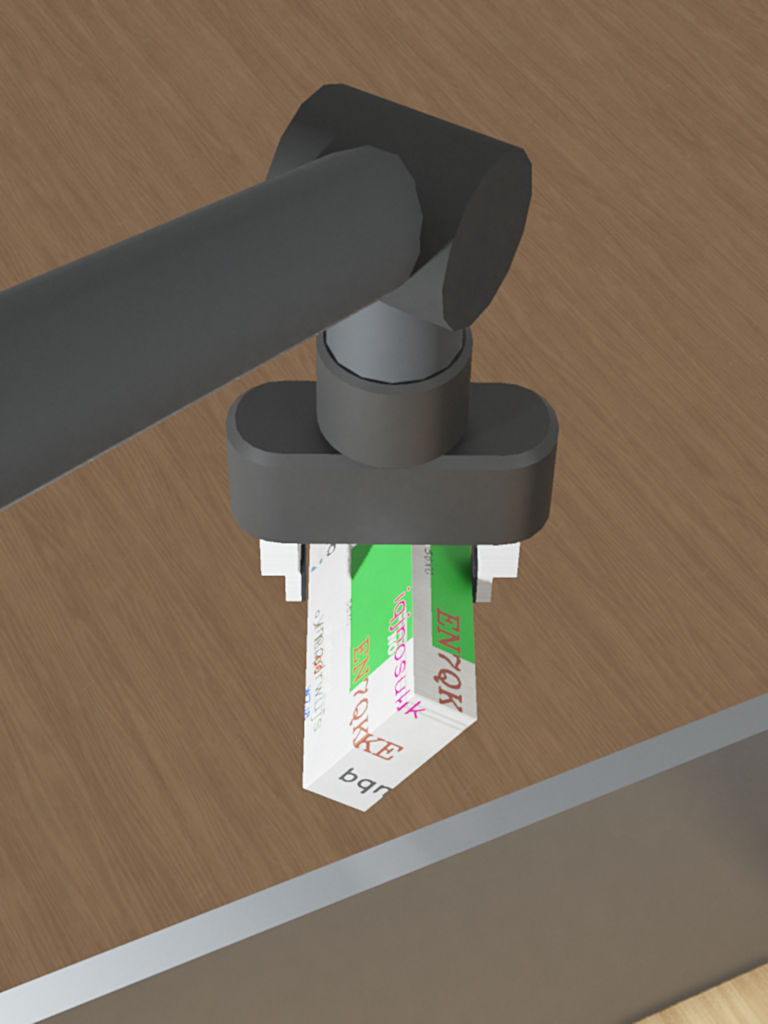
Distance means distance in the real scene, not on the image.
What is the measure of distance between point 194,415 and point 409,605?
203.1 centimetres

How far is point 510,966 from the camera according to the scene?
3.526 ft

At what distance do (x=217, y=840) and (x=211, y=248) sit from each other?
1806 millimetres

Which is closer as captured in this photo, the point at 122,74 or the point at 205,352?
the point at 205,352

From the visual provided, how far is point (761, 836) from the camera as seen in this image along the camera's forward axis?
111.9 centimetres

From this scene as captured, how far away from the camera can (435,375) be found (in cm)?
88.0

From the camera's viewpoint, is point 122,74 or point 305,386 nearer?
point 305,386

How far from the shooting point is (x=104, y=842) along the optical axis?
2422mm

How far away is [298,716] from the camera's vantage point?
2580 millimetres

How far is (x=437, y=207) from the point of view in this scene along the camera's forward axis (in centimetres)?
79.8

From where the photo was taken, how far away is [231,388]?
9.938 feet

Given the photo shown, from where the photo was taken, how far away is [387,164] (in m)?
0.80

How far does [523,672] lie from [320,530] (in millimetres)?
1732

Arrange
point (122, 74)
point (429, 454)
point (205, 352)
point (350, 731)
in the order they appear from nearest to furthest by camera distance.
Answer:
point (205, 352) < point (429, 454) < point (350, 731) < point (122, 74)

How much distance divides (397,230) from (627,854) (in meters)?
0.41

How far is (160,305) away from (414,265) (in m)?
0.17

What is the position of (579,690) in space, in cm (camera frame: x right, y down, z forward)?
(24.4, 22.3, 264.0)

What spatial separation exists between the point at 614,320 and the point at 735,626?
64.5 centimetres

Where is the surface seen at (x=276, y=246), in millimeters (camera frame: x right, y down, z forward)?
(-36, -90, 717)

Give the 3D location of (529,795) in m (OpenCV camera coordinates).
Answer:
(0.069, 0.135, 1.008)

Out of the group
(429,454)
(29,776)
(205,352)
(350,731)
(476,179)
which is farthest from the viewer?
(29,776)

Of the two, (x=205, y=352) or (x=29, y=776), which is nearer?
(x=205, y=352)

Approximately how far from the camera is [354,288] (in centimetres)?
76.1
